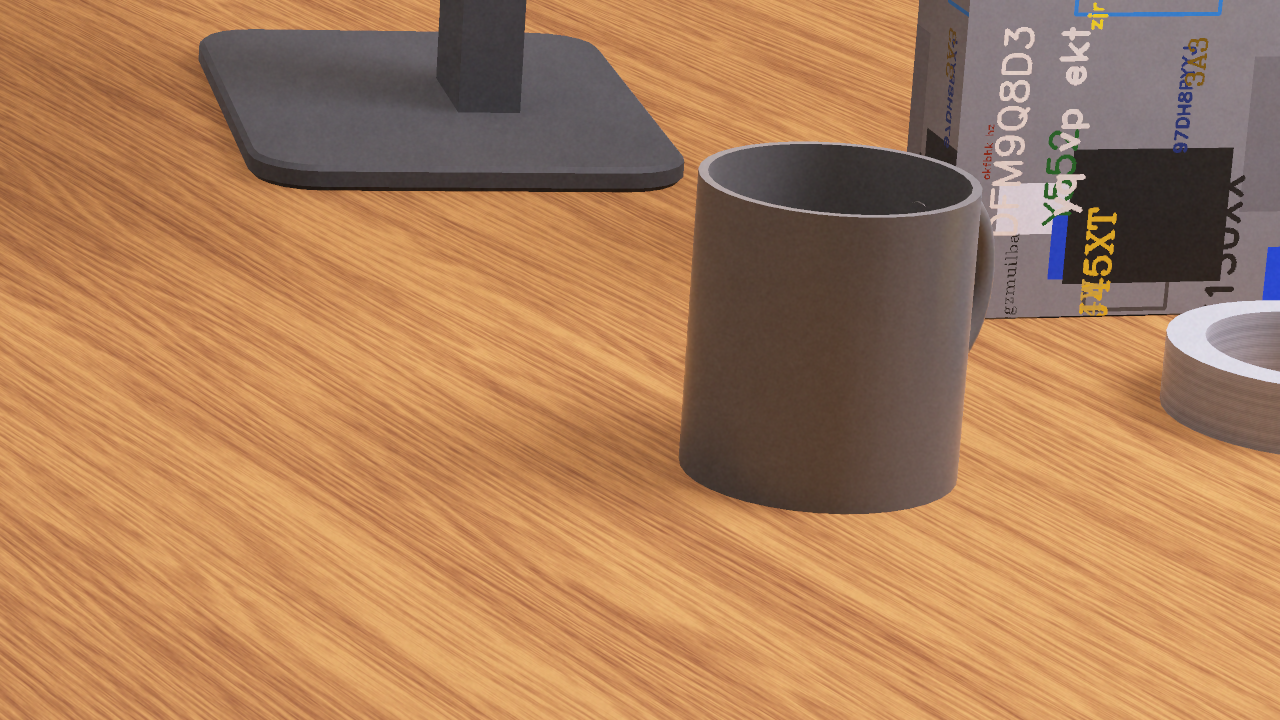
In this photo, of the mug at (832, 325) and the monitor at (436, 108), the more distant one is the monitor.
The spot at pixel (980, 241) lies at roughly one hundred fifty-two centimetres from the camera.
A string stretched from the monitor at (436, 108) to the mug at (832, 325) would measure forty-six centimetres.
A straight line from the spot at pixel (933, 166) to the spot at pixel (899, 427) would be nine centimetres long.
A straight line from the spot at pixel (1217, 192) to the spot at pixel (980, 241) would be eighteen centimetres long.
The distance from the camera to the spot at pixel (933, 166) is one hundred forty-nine centimetres.
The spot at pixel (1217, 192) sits one hundred sixty-seven centimetres from the camera.
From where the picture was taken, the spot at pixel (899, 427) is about one hundred forty-four centimetres away.
